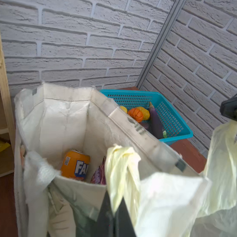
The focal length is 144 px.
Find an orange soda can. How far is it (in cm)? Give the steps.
Position in the image: (75, 166)
Edges: (62, 161), (87, 168)
Size in pixels = sqrt((87 - 62)^2 + (168 - 161)^2) = 26 px
True size ≈ 6.0 cm
Depth = focal length * true size / size in pixels = 144 * 6.0 / 26 = 33.2 cm
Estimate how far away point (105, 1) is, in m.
0.500
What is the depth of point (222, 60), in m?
0.602
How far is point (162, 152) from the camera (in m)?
0.210
